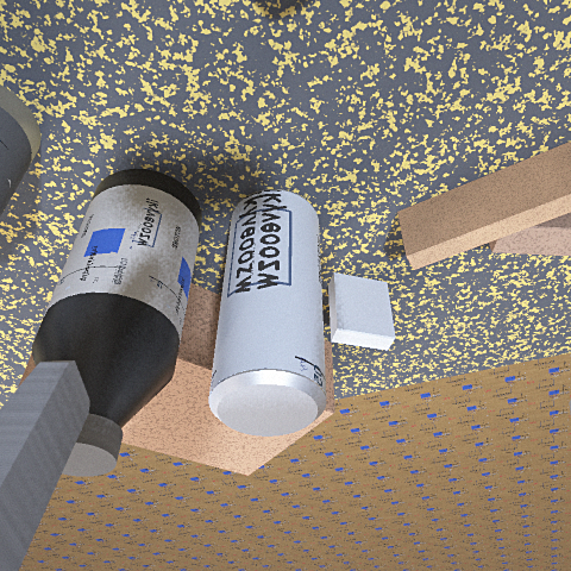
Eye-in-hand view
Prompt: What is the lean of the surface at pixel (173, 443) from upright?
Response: Approx. 90 deg.

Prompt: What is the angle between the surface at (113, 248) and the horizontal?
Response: Approx. 90 deg.

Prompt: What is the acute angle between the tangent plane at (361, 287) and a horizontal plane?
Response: Approx. 90 deg.

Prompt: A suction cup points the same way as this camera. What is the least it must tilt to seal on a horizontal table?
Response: Approx. 47 deg.

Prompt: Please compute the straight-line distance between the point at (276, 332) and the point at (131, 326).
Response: Approx. 6.2 centimetres.

